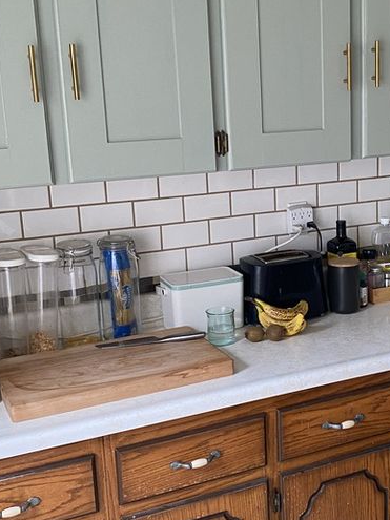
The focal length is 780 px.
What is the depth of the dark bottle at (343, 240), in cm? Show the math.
Edges: (341, 218), (341, 256)
Physical span ≈ 12.8 cm
Span in the image = 256 - 218 = 38 px
Depth = focal length × physical span / span in the image = 780 × 12.8 / 38 = 262.7 cm
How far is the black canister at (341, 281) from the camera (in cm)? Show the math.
Edges: (344, 255), (345, 315)
Physical span ≈ 19.4 cm
Span in the image = √((345 - 344)² + (315 - 255)²) = 60 px
Depth = focal length × physical span / span in the image = 780 × 19.4 / 60 = 252.2 cm
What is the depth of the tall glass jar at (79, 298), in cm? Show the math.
Edges: (75, 238), (79, 344)
Physical span ≈ 31.4 cm
Span in the image = √((79 - 75)² + (344 - 238)²) = 106 px
Depth = focal length × physical span / span in the image = 780 × 31.4 / 106 = 231.1 cm
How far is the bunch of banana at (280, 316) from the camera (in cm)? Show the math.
Edges: (254, 308), (308, 308)
Physical span ≈ 16.1 cm
Span in the image = 308 - 254 = 54 px
Depth = focal length × physical span / span in the image = 780 × 16.1 / 54 = 232.6 cm
